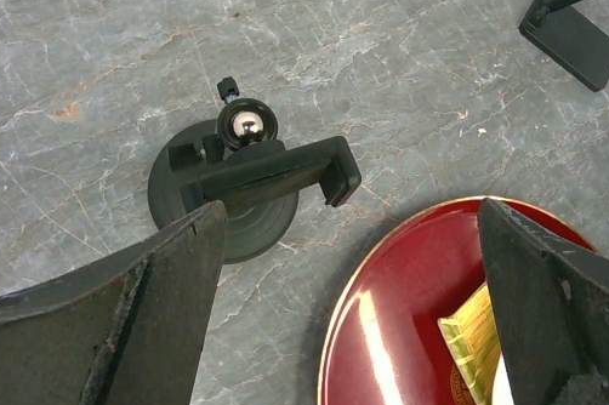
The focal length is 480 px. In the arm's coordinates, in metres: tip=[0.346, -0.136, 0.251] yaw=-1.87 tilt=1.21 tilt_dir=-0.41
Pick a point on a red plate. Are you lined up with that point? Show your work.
Red plate: pixel (390, 381)
Spot straight below the gripper: (270, 267)
Error right in the image ≈ 0.095 m
Error up in the image ≈ -0.086 m
Image right, in the arm's axes = (cos(yaw), sin(yaw)) = (cos(-1.87), sin(-1.87)) = (-0.295, -0.956)
Image up, in the arm's axes = (-sin(yaw), cos(yaw)) = (0.956, -0.295)
Move = error right · image right + error up · image up = 0.095 · (-0.295, -0.956) + (-0.086) · (0.956, -0.295) = (-0.110, -0.065) m
New position = tip + move = (0.346, -0.136) + (-0.110, -0.065) = (0.236, -0.201) m
Distance to move = √((-0.110)² + (-0.065)²) = 0.128 m
Lined up (within 0.02 m)? 0.128 ≥ 0.02, so no
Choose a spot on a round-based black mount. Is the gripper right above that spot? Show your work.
Round-based black mount: pixel (255, 229)
Spot straight below the gripper: (270, 267)
Error right in the image ≈ -0.014 m
Error up in the image ≈ 0.025 m
Image right, in the arm's axes = (cos(yaw), sin(yaw)) = (cos(-1.87), sin(-1.87)) = (-0.295, -0.956)
Image up, in the arm's axes = (-sin(yaw), cos(yaw)) = (0.956, -0.295)
Move = error right · image right + error up · image up = -0.014 · (-0.295, -0.956) + 0.025 · (0.956, -0.295) = (0.028, 0.006) m
New position = tip + move = (0.346, -0.136) + (0.028, 0.006) = (0.374, -0.130) m
Distance to move = √(0.028² + 0.006²) = 0.029 m
Lined up (within 0.02 m)? 0.029 ≥ 0.02, so no
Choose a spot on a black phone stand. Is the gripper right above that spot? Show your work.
Black phone stand: pixel (553, 26)
Spot straight below the gripper: (270, 267)
Error right in the image ≈ 0.288 m
Error up in the image ≈ 0.255 m
Image right, in the arm's axes = (cos(yaw), sin(yaw)) = (cos(-1.87), sin(-1.87)) = (-0.295, -0.956)
Image up, in the arm's axes = (-sin(yaw), cos(yaw)) = (0.956, -0.295)
Move = error right · image right + error up · image up = 0.288 · (-0.295, -0.956) + 0.255 · (0.956, -0.295) = (0.159, -0.351) m
New position = tip + move = (0.346, -0.136) + (0.159, -0.351) = (0.505, -0.487) m
Distance to move = √(0.159² + (-0.351)²) = 0.385 m
Lined up (within 0.02 m)? 0.385 ≥ 0.02, so no
